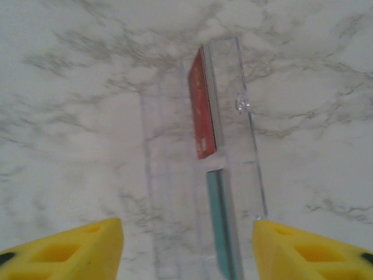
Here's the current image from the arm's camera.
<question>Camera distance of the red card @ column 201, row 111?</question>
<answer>About 0.189 m from the camera.</answer>
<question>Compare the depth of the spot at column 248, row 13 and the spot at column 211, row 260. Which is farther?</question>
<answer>The spot at column 248, row 13, I'd say.</answer>
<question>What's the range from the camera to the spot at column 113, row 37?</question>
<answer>Its depth is about 0.295 m.</answer>
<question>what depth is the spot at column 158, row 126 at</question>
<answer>About 0.274 m from the camera.</answer>
